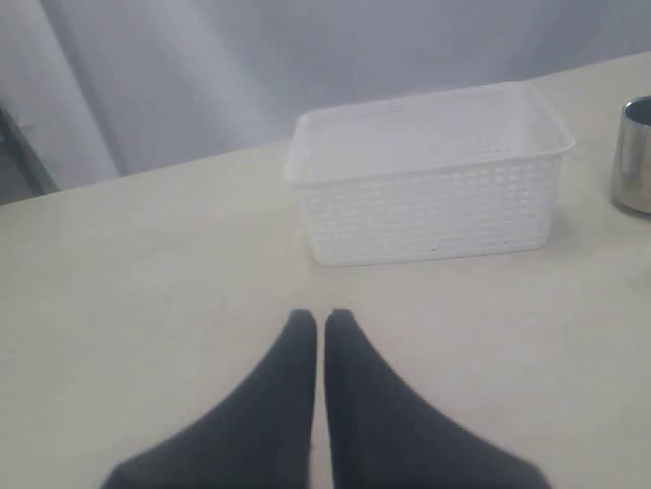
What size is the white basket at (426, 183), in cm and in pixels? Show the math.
Real size: about 19.5 cm
Edge pixels: (297, 192), (564, 161)
Apparent size = sqrt((564 - 297)^2 + (192 - 161)^2) = 269 px
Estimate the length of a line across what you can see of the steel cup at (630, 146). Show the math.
Real size: about 9.1 cm
Edge pixels: (630, 101), (630, 212)
Apparent size = 212 - 101 = 111 px
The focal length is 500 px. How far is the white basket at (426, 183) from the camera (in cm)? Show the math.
Depth = focal length * real size / apparent size = 500 * 19.5 / 269 = 36.2 cm
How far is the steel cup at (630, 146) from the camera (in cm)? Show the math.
Depth = focal length * real size / apparent size = 500 * 9.1 / 111 = 41.0 cm
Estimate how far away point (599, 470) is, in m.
0.256
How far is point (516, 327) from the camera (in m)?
0.340
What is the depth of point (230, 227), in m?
0.523
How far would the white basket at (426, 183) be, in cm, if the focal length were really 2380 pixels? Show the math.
Depth = focal length * real size / apparent size = 2380 * 19.5 / 269 = 172.5 cm
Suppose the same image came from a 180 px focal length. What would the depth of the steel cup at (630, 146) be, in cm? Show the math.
Depth = focal length * real size / apparent size = 180 * 9.1 / 111 = 14.8 cm
